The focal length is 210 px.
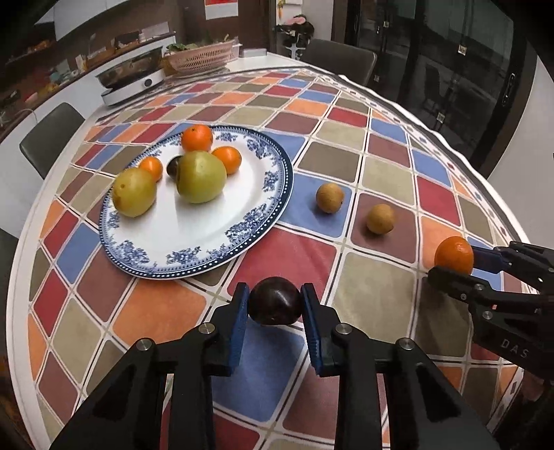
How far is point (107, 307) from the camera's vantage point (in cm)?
13.7

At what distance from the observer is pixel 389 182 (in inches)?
8.66

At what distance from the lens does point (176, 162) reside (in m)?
0.202

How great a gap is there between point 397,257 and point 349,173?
10.9cm

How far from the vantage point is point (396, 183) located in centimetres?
21.8

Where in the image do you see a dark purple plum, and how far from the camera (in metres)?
(275, 305), 0.100 metres

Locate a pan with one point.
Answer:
(131, 68)

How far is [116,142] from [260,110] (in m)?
0.285

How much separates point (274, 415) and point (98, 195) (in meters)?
0.320

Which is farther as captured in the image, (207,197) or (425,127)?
(425,127)

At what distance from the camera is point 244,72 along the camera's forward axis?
1.656ft

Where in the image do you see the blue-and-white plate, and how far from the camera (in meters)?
[208, 256], 0.153 meters

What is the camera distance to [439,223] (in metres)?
0.188

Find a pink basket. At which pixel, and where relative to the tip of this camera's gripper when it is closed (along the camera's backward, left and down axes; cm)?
(201, 59), offset (-33.0, 22.7, -57.9)

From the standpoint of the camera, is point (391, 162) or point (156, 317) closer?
point (156, 317)

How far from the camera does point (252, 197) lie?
0.640ft

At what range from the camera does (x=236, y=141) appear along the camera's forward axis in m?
0.245

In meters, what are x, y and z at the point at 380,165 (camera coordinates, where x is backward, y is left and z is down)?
(-0.237, -0.135, -0.090)

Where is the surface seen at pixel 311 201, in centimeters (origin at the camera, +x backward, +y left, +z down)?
(-20.0, -3.5, -3.3)

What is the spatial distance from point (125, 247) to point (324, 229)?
0.181 meters

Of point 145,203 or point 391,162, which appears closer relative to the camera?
point 145,203
